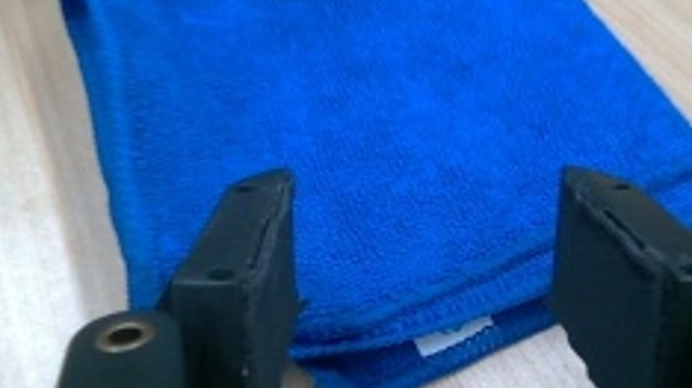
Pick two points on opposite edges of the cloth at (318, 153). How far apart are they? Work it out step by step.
Real size ≈ 16.1 cm
Endpoints: (110, 203), (649, 75)
Apparent size = √((649 − 110)² + (203 − 75)²) = 554 px
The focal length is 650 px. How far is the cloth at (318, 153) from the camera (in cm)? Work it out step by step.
Depth = focal length × real size / apparent size = 650 × 16.1 / 554 = 18.9 cm
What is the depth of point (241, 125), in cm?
18.8
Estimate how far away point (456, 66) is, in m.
0.21
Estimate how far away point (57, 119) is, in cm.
19.7
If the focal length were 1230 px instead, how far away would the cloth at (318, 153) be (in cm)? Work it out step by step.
Depth = focal length × real size / apparent size = 1230 × 16.1 / 554 = 35.7 cm
